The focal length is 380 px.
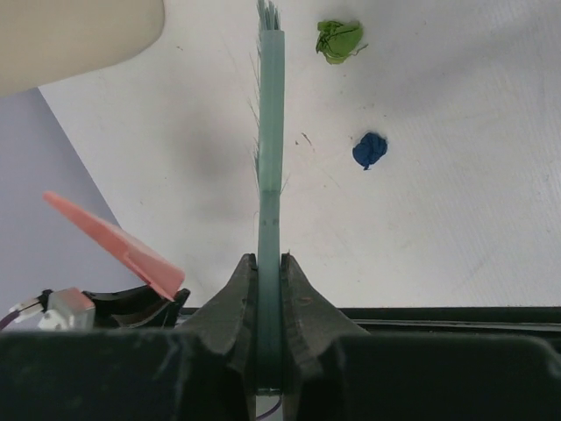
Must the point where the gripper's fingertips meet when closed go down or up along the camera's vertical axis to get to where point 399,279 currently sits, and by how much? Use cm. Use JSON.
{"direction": "down", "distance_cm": 6.3}

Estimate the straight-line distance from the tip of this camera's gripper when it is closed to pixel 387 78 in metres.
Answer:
0.26

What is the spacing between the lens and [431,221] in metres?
0.38

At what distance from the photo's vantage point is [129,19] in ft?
1.40

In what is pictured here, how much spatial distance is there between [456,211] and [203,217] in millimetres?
404

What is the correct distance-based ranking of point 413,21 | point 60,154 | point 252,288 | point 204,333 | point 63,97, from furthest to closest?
point 60,154, point 63,97, point 413,21, point 252,288, point 204,333

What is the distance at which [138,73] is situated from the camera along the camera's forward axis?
56.2 cm

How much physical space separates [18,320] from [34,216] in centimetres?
55.7

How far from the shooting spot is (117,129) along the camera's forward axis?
0.67 meters

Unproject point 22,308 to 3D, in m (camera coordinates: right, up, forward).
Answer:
(-0.239, -0.090, 0.338)

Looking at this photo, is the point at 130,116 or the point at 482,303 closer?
the point at 482,303

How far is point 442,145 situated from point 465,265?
0.420 ft

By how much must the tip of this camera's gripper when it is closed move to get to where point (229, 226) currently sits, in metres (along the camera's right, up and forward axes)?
(-0.078, -0.008, 0.452)

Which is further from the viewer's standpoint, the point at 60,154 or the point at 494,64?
the point at 60,154

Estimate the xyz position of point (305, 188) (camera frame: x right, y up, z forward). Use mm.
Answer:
(29, 28, 467)

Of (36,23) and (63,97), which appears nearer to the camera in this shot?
(36,23)

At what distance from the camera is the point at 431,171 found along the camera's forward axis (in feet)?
1.18

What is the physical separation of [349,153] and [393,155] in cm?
4.9

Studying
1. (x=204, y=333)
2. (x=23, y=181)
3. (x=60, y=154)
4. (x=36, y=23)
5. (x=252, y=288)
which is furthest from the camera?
(x=60, y=154)

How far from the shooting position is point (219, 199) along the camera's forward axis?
1.919 feet

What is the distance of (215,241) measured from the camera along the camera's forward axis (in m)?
0.65

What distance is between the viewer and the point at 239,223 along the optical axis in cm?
58.0

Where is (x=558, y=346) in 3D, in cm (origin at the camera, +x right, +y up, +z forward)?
(26.8, -13.1, 36.4)

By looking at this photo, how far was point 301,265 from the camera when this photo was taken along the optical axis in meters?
0.54

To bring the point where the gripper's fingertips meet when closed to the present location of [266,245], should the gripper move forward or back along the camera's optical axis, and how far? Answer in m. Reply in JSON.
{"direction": "back", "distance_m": 0.026}

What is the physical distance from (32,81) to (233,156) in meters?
0.24

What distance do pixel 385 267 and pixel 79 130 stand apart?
2.222 ft
